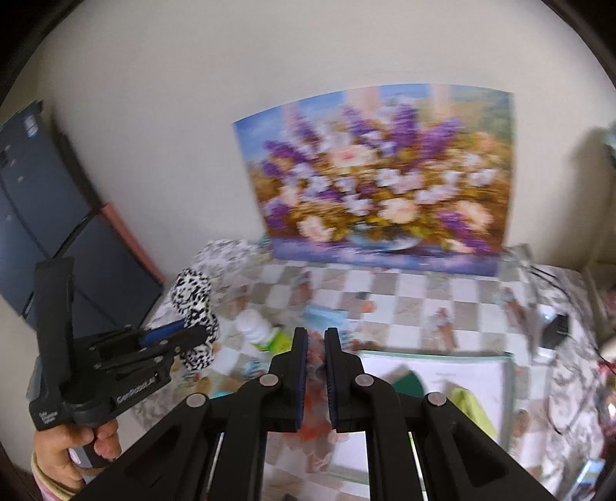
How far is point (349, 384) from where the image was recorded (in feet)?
0.260

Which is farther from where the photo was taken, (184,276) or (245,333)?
(245,333)

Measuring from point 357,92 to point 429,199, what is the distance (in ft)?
0.815

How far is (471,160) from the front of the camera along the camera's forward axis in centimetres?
32.4

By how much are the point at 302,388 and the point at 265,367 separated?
430 mm

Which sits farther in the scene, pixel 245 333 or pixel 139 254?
pixel 139 254

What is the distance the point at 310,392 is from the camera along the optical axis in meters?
0.107

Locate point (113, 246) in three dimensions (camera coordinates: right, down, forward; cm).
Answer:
(-129.0, -16.2, 112.9)

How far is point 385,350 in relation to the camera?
1.367 feet

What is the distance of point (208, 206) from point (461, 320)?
0.839 m

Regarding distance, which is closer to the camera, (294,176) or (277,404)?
(277,404)

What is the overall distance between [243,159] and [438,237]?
0.525 metres

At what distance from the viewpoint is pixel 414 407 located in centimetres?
7.0

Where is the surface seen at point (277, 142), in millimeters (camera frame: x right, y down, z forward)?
(-77, -287, 466)

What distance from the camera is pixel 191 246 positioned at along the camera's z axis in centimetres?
104.6

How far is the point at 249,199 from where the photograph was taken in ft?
2.225

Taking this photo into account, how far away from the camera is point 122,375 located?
10.1cm
